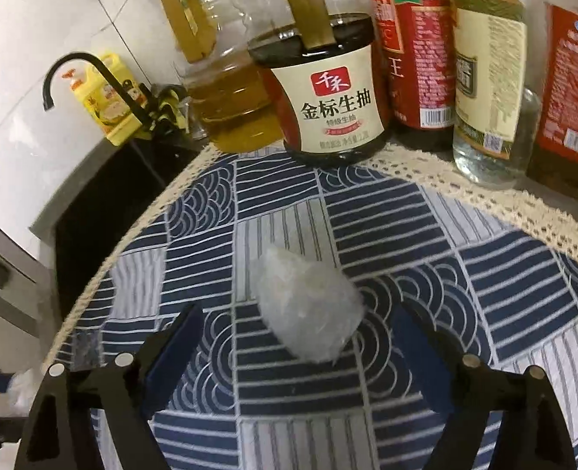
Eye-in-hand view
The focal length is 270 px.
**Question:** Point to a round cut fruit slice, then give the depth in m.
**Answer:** I don't see any round cut fruit slice in this image.

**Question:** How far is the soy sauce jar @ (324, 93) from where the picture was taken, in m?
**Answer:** The depth is 0.160 m.

